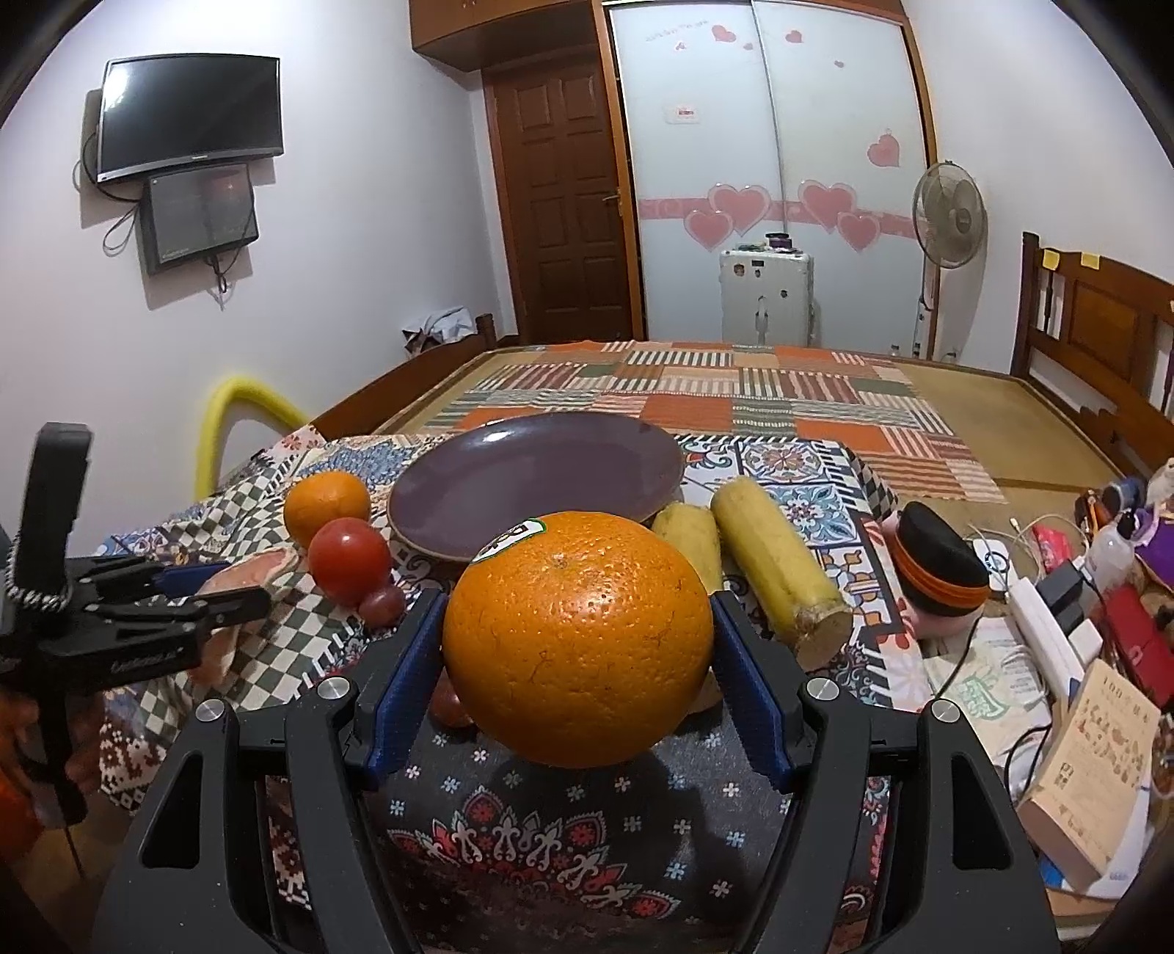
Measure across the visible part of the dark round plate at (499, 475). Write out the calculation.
Actual span ~ 19.3 cm
Opposite edges: (388, 513), (679, 446)
Span in pixels = sqrt((679 - 388)**2 + (513 - 446)**2) = 299 px
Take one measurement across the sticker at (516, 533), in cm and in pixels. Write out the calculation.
Actual span ~ 1.7 cm
Opposite edges: (478, 552), (542, 522)
Span in pixels = sqrt((542 - 478)**2 + (552 - 522)**2) = 71 px
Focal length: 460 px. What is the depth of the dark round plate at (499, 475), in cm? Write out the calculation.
Distance = focal length * actual span / span in pixels = 460 * 19.3 / 299 = 29.7 cm
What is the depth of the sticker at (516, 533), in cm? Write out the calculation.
Distance = focal length * actual span / span in pixels = 460 * 1.7 / 71 = 11.0 cm
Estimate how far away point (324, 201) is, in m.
1.31
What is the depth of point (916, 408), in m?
0.80
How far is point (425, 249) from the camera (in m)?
2.01
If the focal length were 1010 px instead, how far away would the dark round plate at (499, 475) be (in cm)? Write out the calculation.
Distance = focal length * actual span / span in pixels = 1010 * 19.3 / 299 = 65.2 cm
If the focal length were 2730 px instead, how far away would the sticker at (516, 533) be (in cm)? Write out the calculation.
Distance = focal length * actual span / span in pixels = 2730 * 1.7 / 71 = 65.4 cm
